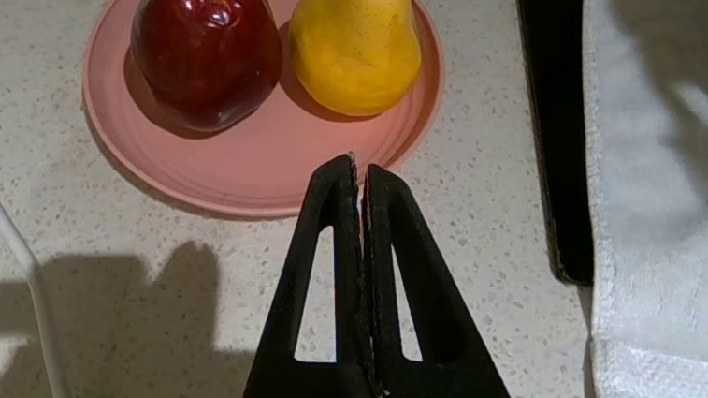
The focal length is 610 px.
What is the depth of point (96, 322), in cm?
28.7
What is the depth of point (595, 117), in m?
0.35
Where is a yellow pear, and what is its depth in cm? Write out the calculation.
Pixel: (355, 45)
Opposite edges: (290, 37), (415, 32)
Apparent size = √((415 − 290)² + (37 − 32)²) = 125 px
True size ≈ 6.3 cm
Depth = focal length × true size ÷ apparent size = 610 × 6.3 ÷ 125 = 30.7 cm
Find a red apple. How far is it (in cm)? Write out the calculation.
Pixel: (206, 36)
Opposite edges: (142, 74), (268, 5)
Apparent size = √((268 − 142)² + (74 − 5)²) = 144 px
True size ≈ 6.8 cm
Depth = focal length × true size ÷ apparent size = 610 × 6.8 ÷ 144 = 28.8 cm
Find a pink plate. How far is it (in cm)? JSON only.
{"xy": [236, 171], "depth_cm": 32.3}
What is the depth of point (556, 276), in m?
0.31
